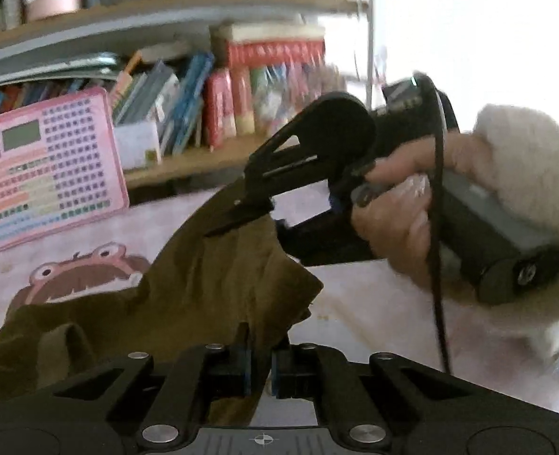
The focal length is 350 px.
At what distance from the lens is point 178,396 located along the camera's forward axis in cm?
7.0

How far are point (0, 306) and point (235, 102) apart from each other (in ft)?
1.763

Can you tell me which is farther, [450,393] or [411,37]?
[411,37]

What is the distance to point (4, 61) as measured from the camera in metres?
0.449

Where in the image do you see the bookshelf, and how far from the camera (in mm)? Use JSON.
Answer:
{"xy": [170, 13], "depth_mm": 509}

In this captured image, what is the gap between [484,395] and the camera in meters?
0.065

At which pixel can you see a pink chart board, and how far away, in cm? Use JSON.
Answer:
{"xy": [32, 174], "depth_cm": 44.6}

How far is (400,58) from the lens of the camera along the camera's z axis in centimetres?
60.5

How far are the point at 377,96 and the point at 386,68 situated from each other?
0.060 meters

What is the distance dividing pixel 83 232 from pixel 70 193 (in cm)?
6.7

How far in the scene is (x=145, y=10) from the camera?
0.447 m

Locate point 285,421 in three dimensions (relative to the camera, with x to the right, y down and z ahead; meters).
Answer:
(0.005, 0.138, 0.229)

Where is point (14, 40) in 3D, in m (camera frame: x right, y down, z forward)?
(-0.405, -0.300, 0.384)

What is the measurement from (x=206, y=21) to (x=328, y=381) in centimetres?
70.2

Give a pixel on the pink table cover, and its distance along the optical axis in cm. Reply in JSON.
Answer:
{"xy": [4, 259], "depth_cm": 40.4}

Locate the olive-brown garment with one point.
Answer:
[170, 297]

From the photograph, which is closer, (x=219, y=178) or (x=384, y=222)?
(x=384, y=222)

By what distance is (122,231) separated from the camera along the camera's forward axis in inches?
18.42

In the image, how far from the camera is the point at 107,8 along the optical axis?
39.6 centimetres

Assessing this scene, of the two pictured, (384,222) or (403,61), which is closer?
(384,222)

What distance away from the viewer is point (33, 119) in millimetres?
442
